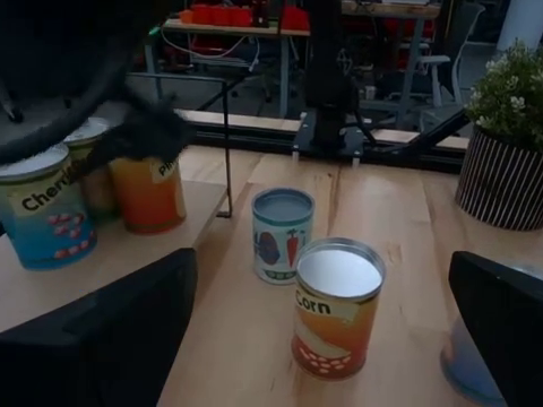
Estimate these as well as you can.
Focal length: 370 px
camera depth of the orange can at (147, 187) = 0.357 m.
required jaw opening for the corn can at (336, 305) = 0.063 m.
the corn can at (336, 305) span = 0.116 m.
